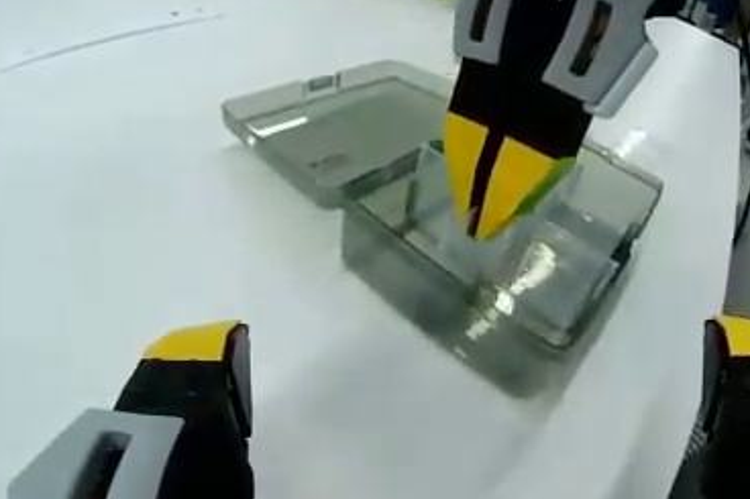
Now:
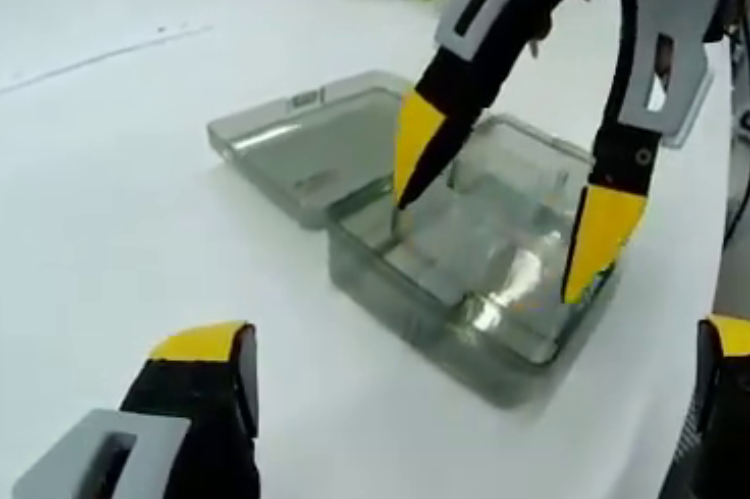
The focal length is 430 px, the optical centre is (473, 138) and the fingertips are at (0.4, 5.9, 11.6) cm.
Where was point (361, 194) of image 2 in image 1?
[378, 174]
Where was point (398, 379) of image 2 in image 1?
[406, 363]
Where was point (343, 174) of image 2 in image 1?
[358, 156]
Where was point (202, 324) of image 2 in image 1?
[196, 324]
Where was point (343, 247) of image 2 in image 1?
[360, 226]
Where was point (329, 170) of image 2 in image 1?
[344, 152]
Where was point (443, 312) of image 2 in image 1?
[461, 293]
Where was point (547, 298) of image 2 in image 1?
[561, 287]
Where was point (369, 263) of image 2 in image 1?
[388, 242]
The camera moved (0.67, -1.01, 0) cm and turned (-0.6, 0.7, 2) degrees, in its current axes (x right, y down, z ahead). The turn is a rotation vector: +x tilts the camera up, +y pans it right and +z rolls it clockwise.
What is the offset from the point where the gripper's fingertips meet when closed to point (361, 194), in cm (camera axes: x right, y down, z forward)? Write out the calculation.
Same point in image 1: (378, 174)
Lens distortion: small
Without the rotation = (378, 174) rotated by (0.6, -0.7, -2) degrees = (374, 173)
Disparity in y = 173 - 194 = -21 px
Pixels from centre = 173 - 138 = 35 px
Depth = (focal length * move down - pixels from centre * move ahead) / disparity = (430 * (-1.01) - 35 * 0) / (-21) = (-434.3 - 0) / (-21) = -434.3 / (-21) = 20.7 cm
Right of the camera ≈ -5.5 cm
Down from the camera ≈ 2.8 cm
Offset = (right, down, depth) - fingertips = (-5.5, 2.8, 20.7) - (0.4, 5.9, 11.6) = (-5.9, -3.1, 9.1) cm
Is that point where the fingertips would close? no
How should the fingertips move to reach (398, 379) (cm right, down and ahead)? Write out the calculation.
Same point in image 1: (406, 363)
Lens distortion: too large to triangulate
Depth ≈ 16.3 cm
Right of the camera ≈ -3.2 cm
Down from the camera ≈ 10.5 cm
Offset = (right, down, depth) - fingertips = (-3.2, 10.5, 16.3) - (0.4, 5.9, 11.6) = (-3.6, 4.6, 4.7) cm
Is that point where the fingertips would close? no
